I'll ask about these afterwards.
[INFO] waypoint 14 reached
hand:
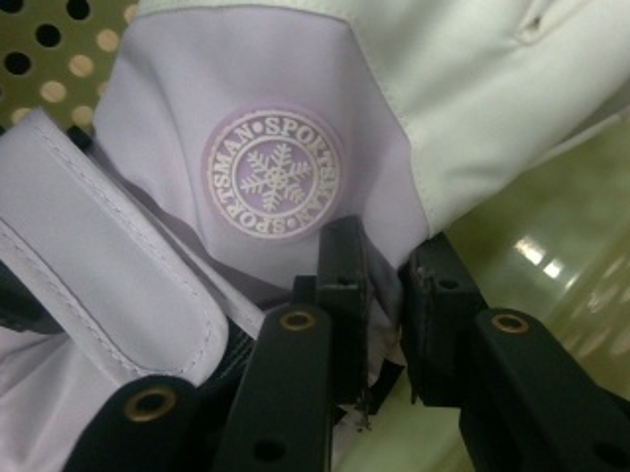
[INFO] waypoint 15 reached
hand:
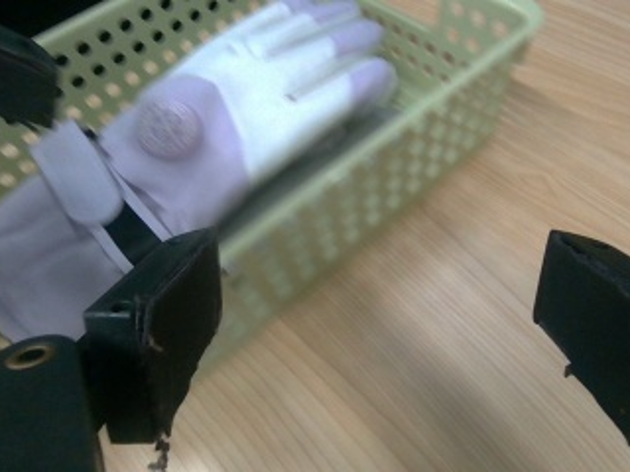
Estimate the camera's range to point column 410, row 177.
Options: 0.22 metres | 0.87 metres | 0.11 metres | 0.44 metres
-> 0.22 metres
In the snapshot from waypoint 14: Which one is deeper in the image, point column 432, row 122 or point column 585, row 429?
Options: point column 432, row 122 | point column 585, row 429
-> point column 432, row 122
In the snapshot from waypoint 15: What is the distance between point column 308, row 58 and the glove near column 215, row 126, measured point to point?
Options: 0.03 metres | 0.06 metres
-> 0.06 metres
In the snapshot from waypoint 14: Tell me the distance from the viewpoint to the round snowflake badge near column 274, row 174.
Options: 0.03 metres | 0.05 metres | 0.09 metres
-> 0.09 metres
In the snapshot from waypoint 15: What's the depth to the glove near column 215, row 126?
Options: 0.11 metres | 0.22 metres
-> 0.22 metres
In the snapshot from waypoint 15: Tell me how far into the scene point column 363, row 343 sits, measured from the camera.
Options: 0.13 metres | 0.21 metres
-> 0.21 metres
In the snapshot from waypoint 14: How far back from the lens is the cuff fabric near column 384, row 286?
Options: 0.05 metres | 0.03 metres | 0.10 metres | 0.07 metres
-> 0.10 metres
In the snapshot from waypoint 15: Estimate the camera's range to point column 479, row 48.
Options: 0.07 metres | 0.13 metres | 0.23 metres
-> 0.23 metres
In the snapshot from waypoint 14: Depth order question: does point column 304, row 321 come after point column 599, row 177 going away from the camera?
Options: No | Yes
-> No
